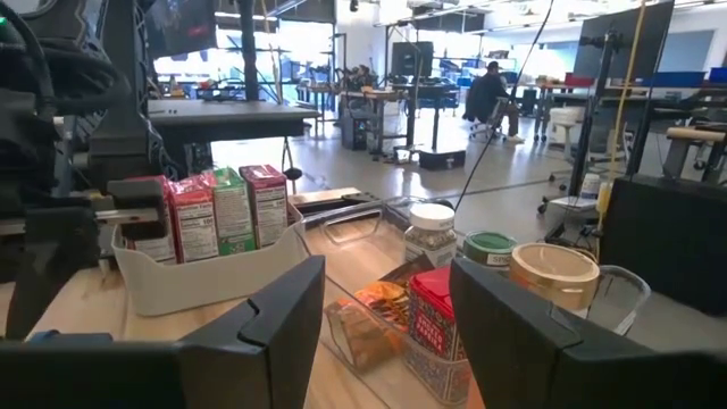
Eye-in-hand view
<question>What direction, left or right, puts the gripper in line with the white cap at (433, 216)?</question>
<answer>right</answer>
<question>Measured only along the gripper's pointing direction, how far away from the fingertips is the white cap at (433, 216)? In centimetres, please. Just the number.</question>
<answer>24.2</answer>
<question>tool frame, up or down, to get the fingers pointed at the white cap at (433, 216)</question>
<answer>down</answer>
